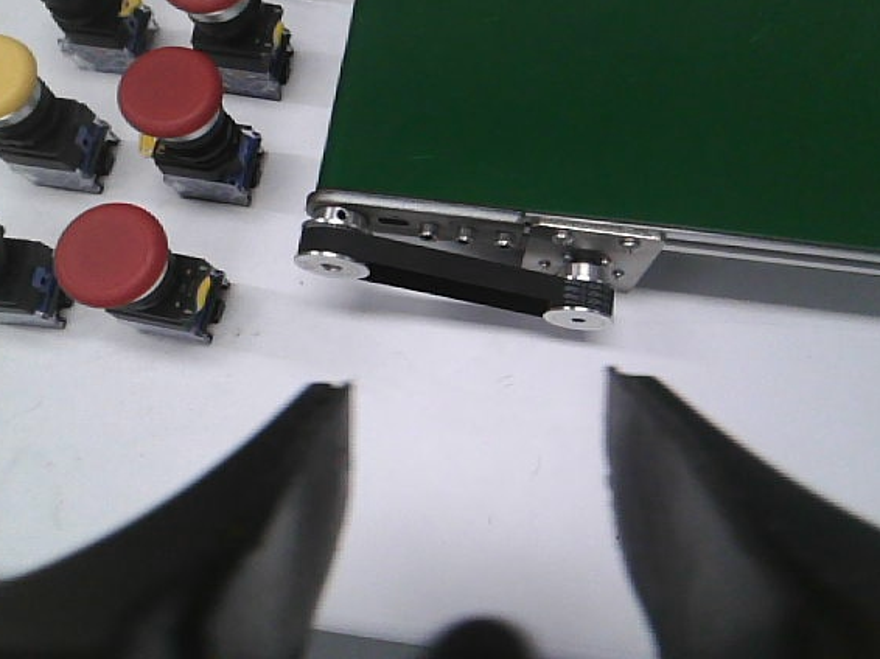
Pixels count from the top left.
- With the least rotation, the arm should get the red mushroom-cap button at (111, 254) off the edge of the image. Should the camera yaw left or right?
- Right.
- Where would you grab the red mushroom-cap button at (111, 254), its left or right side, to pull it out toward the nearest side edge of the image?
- Left.
